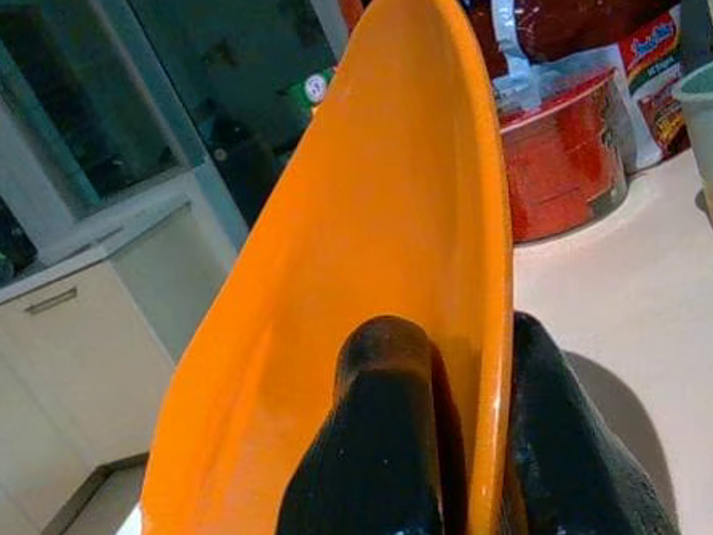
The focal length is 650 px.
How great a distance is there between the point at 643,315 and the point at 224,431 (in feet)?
0.61

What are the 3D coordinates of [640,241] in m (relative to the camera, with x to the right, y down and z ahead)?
(0.160, -0.014, 0.353)

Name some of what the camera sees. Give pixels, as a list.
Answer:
- plate (352, 227)

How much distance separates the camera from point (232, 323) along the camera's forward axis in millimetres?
254

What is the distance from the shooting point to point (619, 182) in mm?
412

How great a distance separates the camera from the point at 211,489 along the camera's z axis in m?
0.23

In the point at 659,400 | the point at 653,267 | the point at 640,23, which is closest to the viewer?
the point at 659,400

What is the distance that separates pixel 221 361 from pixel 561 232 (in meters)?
0.25

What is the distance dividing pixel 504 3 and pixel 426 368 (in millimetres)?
464

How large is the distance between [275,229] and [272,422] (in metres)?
0.07

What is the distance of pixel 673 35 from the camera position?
432 mm

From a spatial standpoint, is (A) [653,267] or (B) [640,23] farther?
(B) [640,23]

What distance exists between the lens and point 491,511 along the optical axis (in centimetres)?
6.1

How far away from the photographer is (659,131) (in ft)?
1.44

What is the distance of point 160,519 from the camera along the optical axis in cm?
24.1

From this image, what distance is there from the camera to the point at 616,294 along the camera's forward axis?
1.023 feet

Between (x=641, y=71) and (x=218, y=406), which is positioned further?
(x=641, y=71)

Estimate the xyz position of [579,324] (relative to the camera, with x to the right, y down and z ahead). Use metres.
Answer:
(0.107, 0.028, 0.302)
